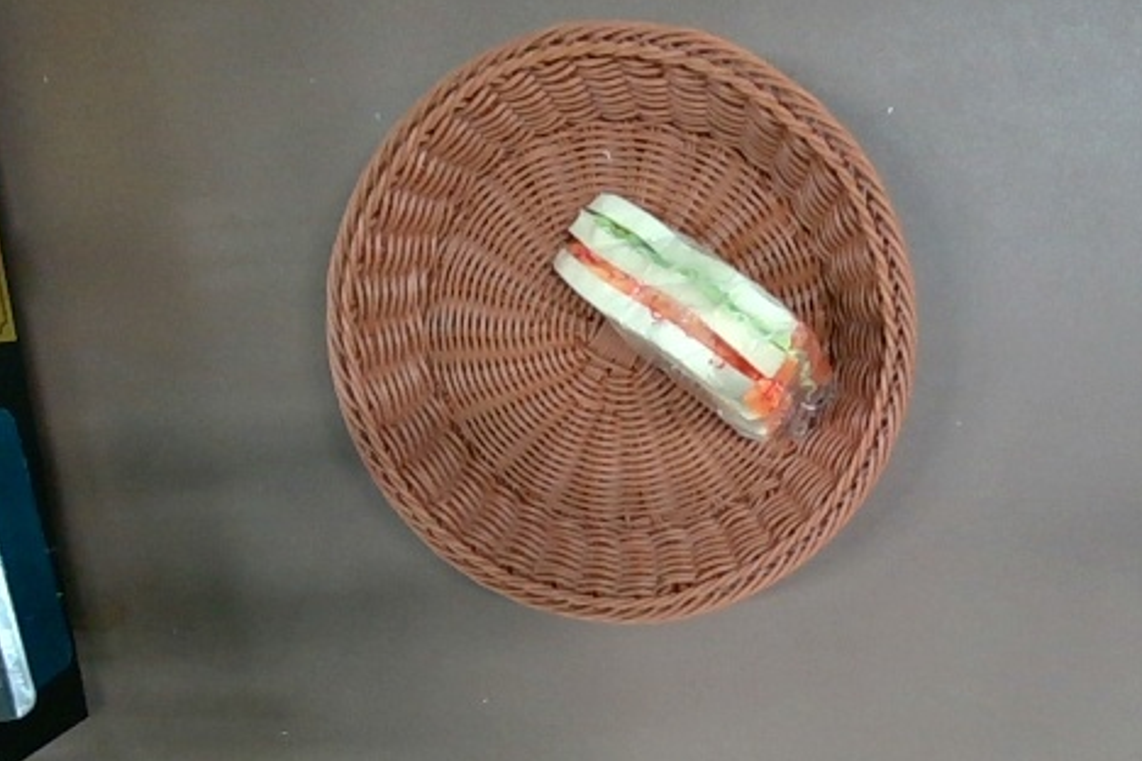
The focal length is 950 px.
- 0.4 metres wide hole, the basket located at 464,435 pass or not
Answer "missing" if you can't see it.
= yep
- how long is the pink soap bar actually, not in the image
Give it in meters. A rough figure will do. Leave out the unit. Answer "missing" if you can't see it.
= missing
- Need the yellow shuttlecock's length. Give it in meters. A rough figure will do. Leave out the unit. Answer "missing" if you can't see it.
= missing
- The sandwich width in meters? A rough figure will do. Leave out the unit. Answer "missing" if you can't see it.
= 0.05
